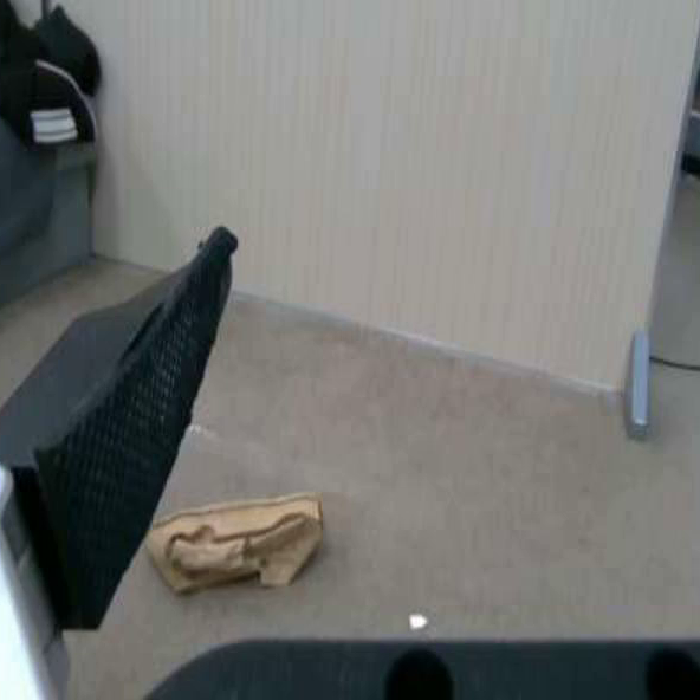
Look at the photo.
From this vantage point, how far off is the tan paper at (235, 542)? 63.6 centimeters.
